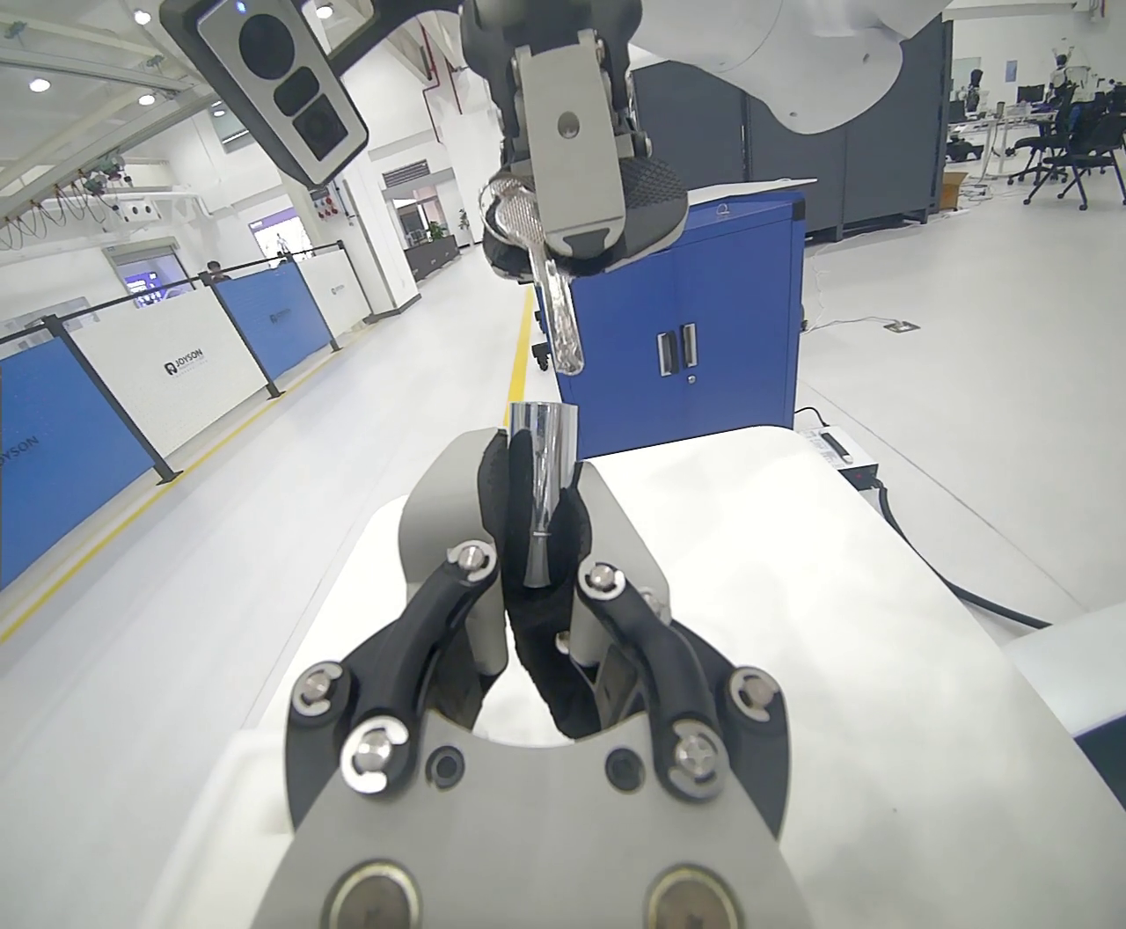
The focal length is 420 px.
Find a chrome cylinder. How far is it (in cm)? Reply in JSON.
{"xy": [543, 465], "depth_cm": 10.8}
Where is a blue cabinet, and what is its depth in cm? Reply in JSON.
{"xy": [704, 353], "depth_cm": 105.7}
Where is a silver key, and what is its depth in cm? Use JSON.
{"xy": [550, 281], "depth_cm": 11.1}
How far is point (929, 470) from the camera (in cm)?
128.3
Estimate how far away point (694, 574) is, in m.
0.39
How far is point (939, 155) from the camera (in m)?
3.17
